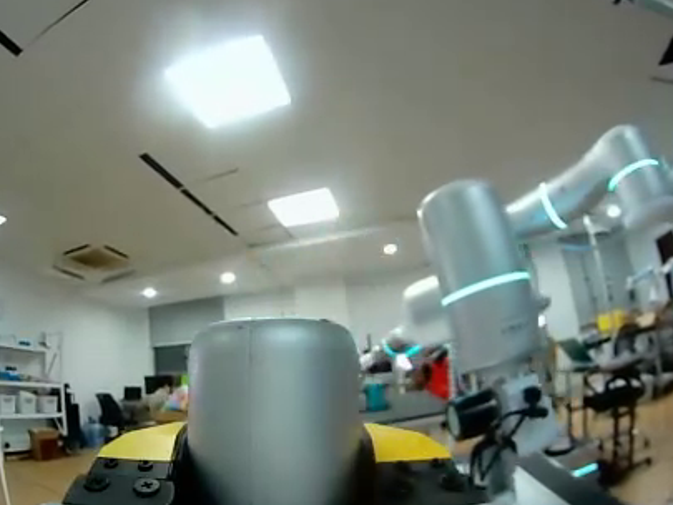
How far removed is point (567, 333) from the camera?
4698mm

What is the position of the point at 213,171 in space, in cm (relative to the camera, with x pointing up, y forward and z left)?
(67.4, 270.5, 98.5)

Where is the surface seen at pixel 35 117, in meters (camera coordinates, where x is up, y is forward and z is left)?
(0.952, 1.540, 1.892)

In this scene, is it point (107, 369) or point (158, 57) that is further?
point (107, 369)

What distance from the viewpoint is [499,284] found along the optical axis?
306 mm

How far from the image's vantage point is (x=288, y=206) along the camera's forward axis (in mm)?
3470

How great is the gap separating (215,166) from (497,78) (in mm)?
2275

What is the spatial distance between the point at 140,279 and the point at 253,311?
5.882 ft

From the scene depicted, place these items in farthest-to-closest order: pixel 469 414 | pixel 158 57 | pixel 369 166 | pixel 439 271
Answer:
pixel 369 166
pixel 158 57
pixel 439 271
pixel 469 414

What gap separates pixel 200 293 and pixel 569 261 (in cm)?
612.2

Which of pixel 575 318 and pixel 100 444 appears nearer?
pixel 100 444

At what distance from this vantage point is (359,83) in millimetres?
2104

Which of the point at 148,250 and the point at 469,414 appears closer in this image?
the point at 469,414

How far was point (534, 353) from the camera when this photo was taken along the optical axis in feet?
0.962

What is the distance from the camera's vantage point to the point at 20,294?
3.345 m

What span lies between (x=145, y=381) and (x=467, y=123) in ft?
19.033

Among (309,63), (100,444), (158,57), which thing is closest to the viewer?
(158,57)

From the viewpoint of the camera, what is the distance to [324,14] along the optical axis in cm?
156.1

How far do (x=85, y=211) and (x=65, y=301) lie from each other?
2402 mm

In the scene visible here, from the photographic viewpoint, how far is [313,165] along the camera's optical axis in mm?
2900

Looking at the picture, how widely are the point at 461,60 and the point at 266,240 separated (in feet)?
9.758

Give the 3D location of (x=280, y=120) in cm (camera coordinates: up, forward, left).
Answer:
(92.6, 231.3, 36.8)

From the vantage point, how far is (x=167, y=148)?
229.7 cm
